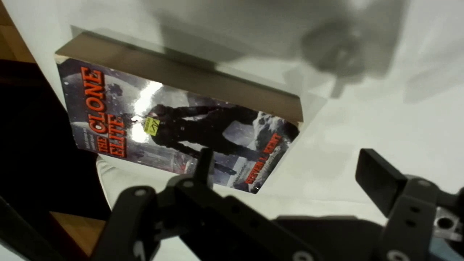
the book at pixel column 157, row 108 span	16.9 centimetres.
